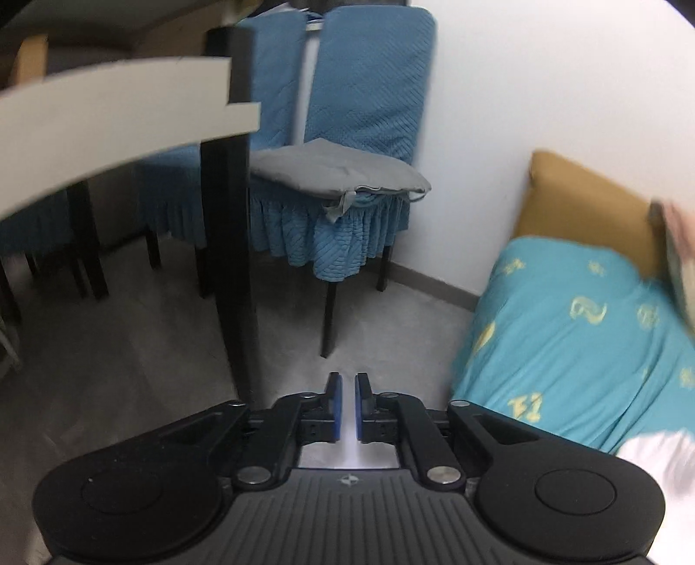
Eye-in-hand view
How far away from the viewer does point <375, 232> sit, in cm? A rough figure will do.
About 73 centimetres
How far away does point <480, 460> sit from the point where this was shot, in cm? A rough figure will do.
About 7 centimetres
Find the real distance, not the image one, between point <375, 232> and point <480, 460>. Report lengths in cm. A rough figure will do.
About 69 centimetres
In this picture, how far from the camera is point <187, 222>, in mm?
About 792 millimetres
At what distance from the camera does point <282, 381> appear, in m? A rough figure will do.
About 0.73 metres
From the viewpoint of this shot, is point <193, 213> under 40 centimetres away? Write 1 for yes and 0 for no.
0
